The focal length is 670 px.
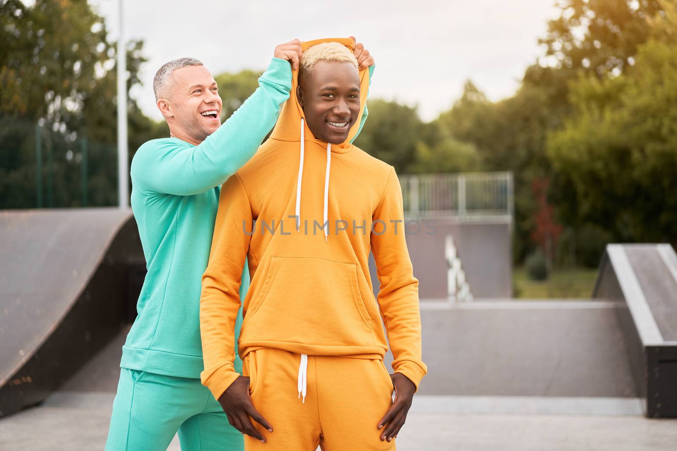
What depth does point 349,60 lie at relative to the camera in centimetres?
197

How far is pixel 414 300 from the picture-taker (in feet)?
6.73

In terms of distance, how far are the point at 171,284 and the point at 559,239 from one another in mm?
36384

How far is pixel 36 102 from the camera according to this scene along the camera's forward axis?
16.2 m

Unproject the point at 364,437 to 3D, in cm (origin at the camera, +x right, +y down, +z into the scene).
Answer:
(7, 58, 184)

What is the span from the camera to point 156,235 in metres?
2.23

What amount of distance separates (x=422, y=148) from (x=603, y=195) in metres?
17.1

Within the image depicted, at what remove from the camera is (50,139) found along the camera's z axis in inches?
531

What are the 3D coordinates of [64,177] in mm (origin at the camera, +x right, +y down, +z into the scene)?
(-5913, -1041, 14375)

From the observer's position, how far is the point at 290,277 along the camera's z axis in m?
1.88

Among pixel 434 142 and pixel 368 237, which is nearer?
pixel 368 237

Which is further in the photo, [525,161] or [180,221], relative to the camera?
[525,161]

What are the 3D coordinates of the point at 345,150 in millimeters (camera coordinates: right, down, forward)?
(23, -231, 2045)

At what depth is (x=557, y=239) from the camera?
34781 mm

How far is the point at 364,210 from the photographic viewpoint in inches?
78.5

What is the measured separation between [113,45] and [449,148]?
22332 millimetres

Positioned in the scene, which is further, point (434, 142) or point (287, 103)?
point (434, 142)

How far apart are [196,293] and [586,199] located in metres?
23.5

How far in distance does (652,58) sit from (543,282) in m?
10.2

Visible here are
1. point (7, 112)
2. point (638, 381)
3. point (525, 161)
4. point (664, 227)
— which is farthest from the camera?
point (525, 161)

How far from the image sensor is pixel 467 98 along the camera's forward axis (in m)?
63.1

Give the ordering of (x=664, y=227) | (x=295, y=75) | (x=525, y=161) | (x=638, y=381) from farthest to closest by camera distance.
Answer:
(x=525, y=161)
(x=664, y=227)
(x=638, y=381)
(x=295, y=75)

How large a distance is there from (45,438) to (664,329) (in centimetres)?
486
